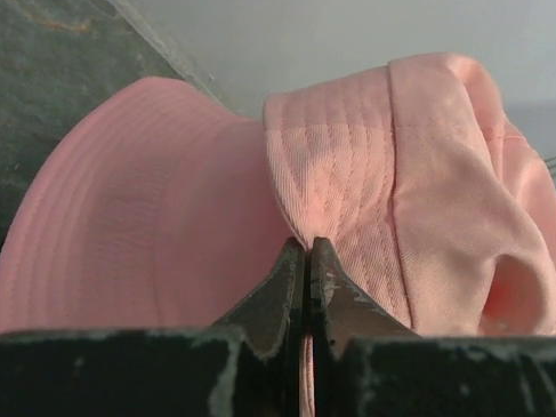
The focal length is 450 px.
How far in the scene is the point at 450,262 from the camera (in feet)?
0.459

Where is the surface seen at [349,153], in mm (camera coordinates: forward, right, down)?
(143, 23, -18)

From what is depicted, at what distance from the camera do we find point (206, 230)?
0.571 feet

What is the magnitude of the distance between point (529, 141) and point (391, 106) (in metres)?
0.836

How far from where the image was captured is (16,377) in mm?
34

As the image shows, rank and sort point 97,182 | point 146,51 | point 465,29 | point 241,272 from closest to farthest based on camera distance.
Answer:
point 241,272 < point 97,182 < point 146,51 < point 465,29

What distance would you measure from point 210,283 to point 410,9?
526 millimetres

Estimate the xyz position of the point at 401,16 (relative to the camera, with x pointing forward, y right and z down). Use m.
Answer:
(0.566, 0.163, -0.254)

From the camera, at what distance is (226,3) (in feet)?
1.745

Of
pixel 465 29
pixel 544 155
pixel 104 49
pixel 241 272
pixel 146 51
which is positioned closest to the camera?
pixel 241 272

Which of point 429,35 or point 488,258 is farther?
point 429,35

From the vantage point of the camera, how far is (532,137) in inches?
32.72

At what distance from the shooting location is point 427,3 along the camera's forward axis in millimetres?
552

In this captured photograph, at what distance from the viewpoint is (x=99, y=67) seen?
0.457 meters

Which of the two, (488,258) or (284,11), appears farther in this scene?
(284,11)

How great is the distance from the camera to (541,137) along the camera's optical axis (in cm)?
83.5

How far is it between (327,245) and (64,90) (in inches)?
14.03

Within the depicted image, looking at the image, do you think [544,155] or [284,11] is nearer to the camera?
[284,11]

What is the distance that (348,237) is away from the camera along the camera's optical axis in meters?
0.140

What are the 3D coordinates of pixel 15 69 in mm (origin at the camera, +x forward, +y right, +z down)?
(364, -208, -111)

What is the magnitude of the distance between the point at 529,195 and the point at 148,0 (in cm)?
47.3

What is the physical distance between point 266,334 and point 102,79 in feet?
1.456
